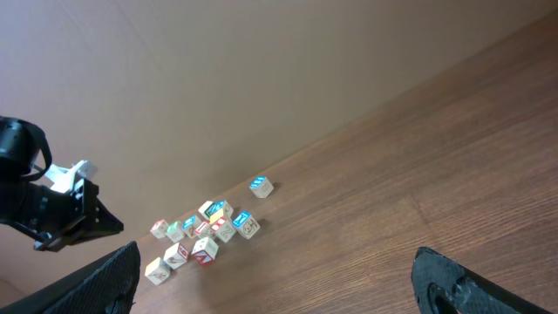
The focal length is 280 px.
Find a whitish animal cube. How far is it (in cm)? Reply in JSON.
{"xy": [245, 222], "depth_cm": 45.9}
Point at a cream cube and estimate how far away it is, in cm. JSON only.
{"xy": [204, 252], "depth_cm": 46.5}
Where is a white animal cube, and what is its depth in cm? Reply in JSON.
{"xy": [158, 269], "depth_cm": 50.5}
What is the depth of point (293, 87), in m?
0.581
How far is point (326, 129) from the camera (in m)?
0.620
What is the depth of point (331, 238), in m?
0.361
